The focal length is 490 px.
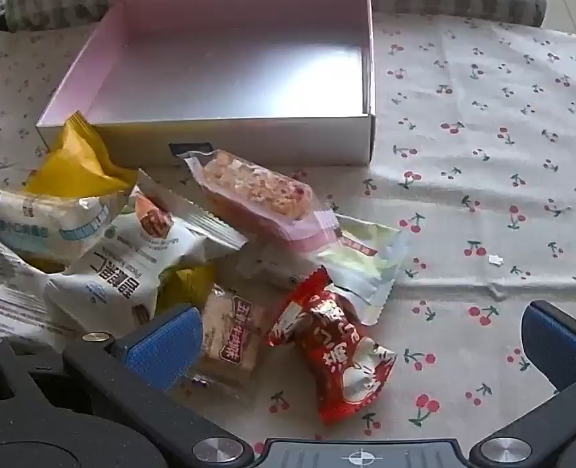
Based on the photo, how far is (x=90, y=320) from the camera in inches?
9.61

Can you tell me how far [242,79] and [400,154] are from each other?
15.7cm

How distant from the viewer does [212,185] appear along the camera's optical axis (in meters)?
0.285

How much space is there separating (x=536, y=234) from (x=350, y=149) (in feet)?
0.455

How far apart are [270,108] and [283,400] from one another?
0.231m

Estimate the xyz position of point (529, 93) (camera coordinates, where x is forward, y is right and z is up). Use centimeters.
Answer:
(37.0, 20.5, 11.9)

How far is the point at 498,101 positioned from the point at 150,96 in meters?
0.299

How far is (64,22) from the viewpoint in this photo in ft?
1.656

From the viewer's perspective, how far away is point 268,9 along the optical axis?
445 mm

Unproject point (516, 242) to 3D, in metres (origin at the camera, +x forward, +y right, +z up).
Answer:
(0.293, 0.146, -0.007)

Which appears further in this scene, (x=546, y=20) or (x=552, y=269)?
(x=546, y=20)

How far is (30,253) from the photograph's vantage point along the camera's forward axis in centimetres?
27.7

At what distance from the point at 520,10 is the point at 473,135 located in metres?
0.199

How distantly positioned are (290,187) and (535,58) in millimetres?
295

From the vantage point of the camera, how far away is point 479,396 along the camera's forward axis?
0.240 meters

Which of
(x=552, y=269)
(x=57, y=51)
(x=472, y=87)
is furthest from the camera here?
(x=57, y=51)

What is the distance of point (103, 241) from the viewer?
255 mm

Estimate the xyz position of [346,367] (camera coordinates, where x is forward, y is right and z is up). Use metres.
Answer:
(0.240, 0.028, -0.068)

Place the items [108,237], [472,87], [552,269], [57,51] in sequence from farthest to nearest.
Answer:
[57,51] > [472,87] > [552,269] > [108,237]

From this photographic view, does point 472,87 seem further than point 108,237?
Yes

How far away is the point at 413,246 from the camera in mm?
299

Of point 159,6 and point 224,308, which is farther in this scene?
point 159,6

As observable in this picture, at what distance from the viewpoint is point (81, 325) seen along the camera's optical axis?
0.246 metres
